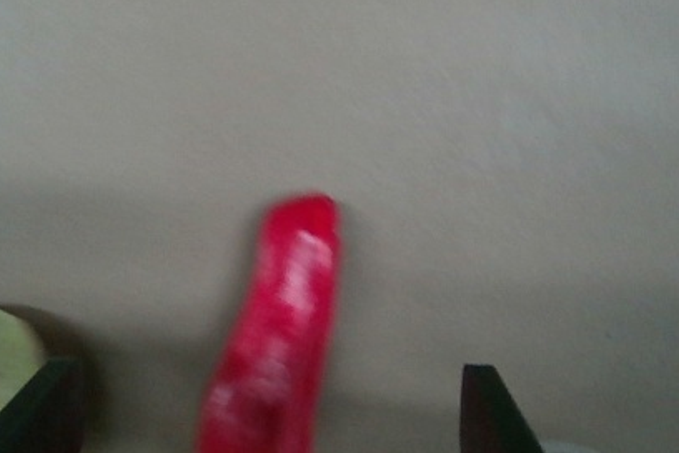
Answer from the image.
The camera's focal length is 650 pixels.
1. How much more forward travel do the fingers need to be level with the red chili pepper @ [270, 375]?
Approx. 4.2 cm.
